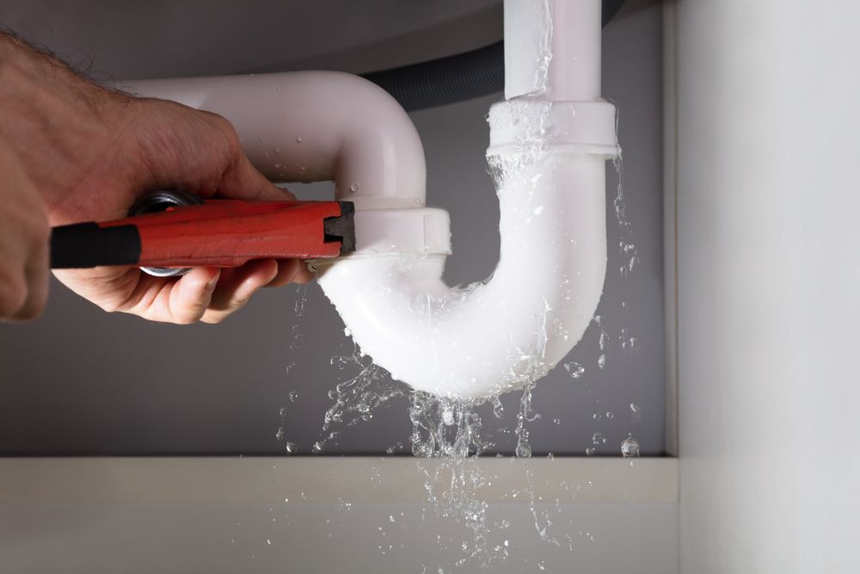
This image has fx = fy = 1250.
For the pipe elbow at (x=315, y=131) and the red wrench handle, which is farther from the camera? the pipe elbow
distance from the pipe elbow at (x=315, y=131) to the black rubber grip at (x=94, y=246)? approximately 0.171 m
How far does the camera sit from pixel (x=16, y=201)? approximately 0.355 m
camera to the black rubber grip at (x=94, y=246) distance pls approximately 0.431 m
